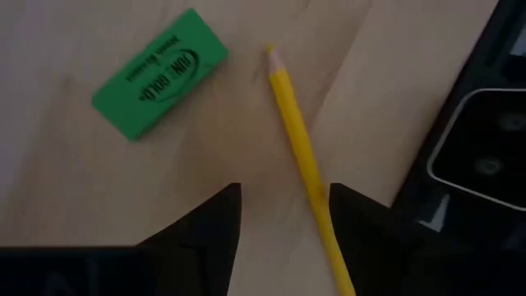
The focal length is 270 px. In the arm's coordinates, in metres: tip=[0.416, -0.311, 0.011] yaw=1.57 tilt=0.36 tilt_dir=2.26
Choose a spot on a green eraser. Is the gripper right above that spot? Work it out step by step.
Green eraser: pixel (150, 85)
Where the gripper would land: (279, 188)
Error right in the picture ≈ -0.052 m
Error up in the picture ≈ 0.044 m
Picture right, in the arm's axes = (cos(yaw), sin(yaw)) = (cos(1.57), sin(1.57)) = (0.001, 1.000)
Picture up, in the arm's axes = (-sin(yaw), cos(yaw)) = (-1.000, 0.001)
Move = error right × picture right + error up × picture up = -0.052 × (0.001, 1.000) + 0.044 × (-1.000, 0.001) = (-0.044, -0.052) m
Goal = tip + move = (0.416, -0.311) + (-0.044, -0.052) = (0.372, -0.363) m
Distance to move = √((-0.044)² + (-0.052)²) = 0.068 m
Lined up (within 0.02 m)? 0.068 ≥ 0.02, so no
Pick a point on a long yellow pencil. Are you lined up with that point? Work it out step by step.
Long yellow pencil: pixel (280, 80)
Where the gripper would land: (279, 188)
Error right in the picture ≈ -0.003 m
Error up in the picture ≈ 0.047 m
Picture right, in the arm's axes = (cos(yaw), sin(yaw)) = (cos(1.57), sin(1.57)) = (0.001, 1.000)
Picture up, in the arm's axes = (-sin(yaw), cos(yaw)) = (-1.000, 0.001)
Move = error right × picture right + error up × picture up = -0.003 × (0.001, 1.000) + 0.047 × (-1.000, 0.001) = (-0.047, -0.003) m
Goal = tip + move = (0.416, -0.311) + (-0.047, -0.003) = (0.369, -0.314) m
Distance to move = √((-0.047)² + (-0.003)²) = 0.047 m
Lined up (within 0.02 m)? 0.047 ≥ 0.02, so no
